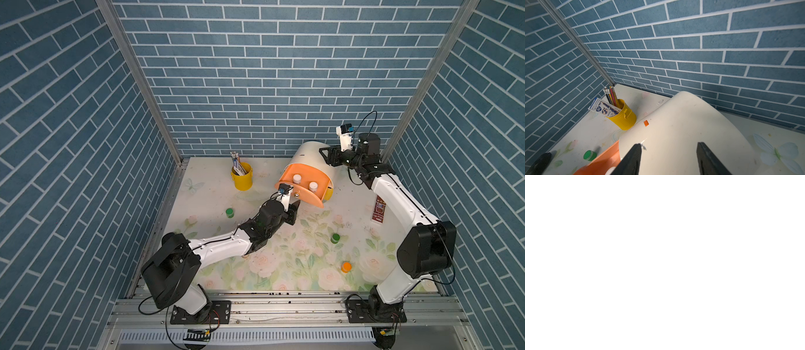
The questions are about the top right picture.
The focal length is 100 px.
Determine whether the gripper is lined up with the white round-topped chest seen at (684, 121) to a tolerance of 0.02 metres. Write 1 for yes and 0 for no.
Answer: 0
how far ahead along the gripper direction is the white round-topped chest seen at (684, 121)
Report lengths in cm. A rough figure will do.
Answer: 7 centimetres.
